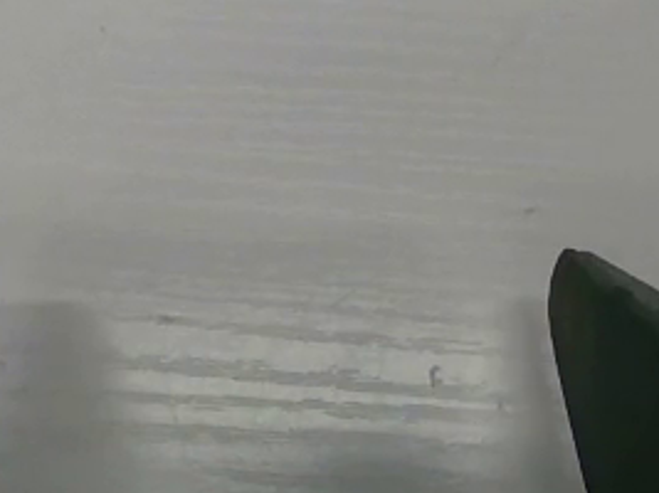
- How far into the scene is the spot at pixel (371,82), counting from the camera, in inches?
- 7.4 inches, roughly.
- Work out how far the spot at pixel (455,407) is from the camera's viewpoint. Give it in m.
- About 0.174 meters.
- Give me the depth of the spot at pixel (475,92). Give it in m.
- Estimated at 0.187 meters.
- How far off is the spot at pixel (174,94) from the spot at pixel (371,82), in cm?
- Roughly 3.9 centimeters in a straight line.
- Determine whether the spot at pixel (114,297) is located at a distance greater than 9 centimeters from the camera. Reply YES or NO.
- YES.
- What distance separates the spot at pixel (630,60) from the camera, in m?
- 0.188 meters or so.
